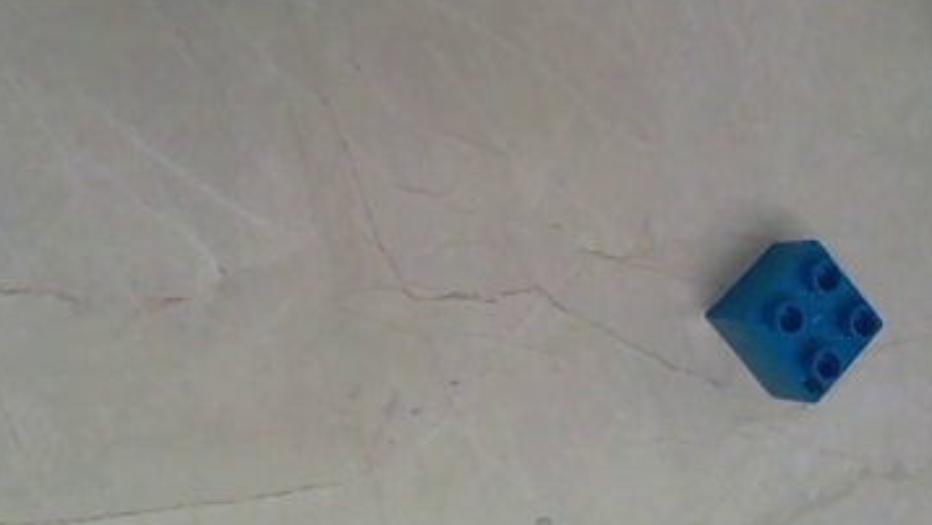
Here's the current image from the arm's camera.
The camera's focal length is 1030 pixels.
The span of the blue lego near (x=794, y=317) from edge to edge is 36 mm.
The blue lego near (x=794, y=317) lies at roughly 270 mm from the camera.
